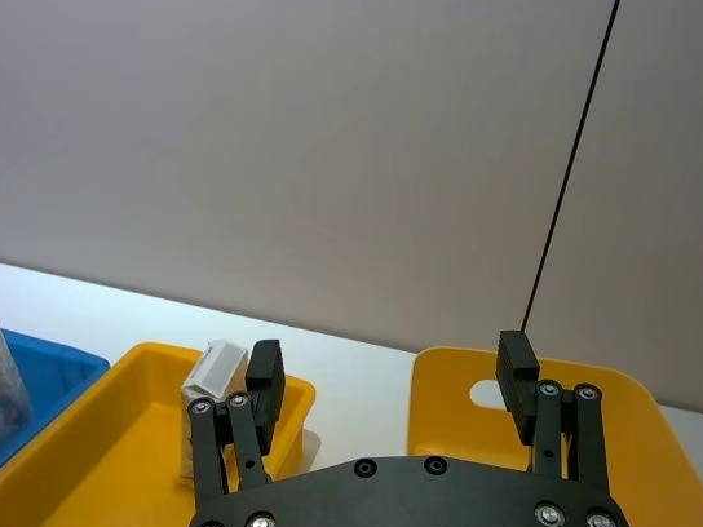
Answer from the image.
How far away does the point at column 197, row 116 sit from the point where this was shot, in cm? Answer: 54.2 centimeters
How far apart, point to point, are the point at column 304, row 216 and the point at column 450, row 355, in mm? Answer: 235 millimeters
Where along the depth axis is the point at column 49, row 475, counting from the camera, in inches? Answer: 15.0 inches
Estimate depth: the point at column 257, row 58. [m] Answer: 0.501 meters
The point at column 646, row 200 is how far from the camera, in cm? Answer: 48.3 centimeters
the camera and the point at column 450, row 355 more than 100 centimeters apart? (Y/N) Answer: N
